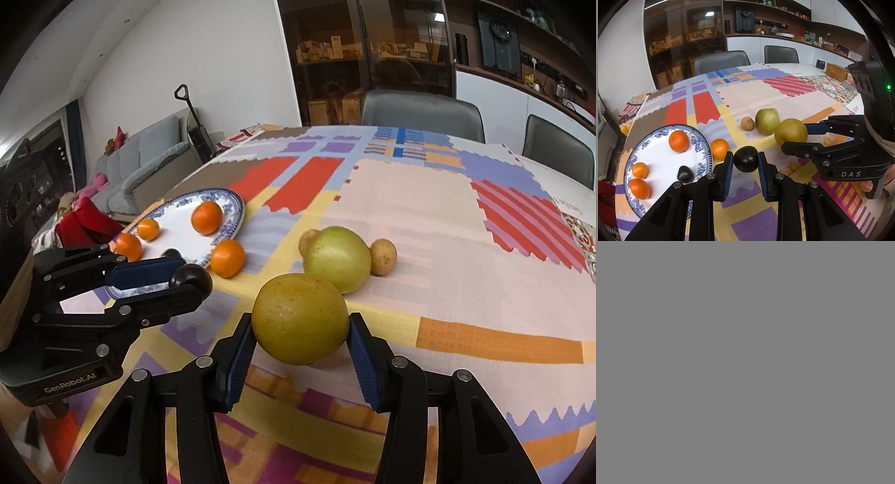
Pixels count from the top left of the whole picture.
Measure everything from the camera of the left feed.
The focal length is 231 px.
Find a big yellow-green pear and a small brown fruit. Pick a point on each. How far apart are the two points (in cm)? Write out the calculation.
Big yellow-green pear: at (300, 318), depth: about 9.4 cm
Small brown fruit: at (383, 251), depth: about 16.4 cm
Gap in the image plane: about 6.8 cm
Depth gap = 16.4 - 9.4 = 7.0 cm
Total distance = sqrt(gap in the image plane^2 + depth gap^2) = sqrt(6.8^2 + 7.0^2) = 9.8 cm
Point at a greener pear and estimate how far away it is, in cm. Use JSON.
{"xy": [337, 259], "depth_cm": 14.6}
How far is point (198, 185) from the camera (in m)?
0.393
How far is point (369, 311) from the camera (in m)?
0.158
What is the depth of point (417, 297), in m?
0.158
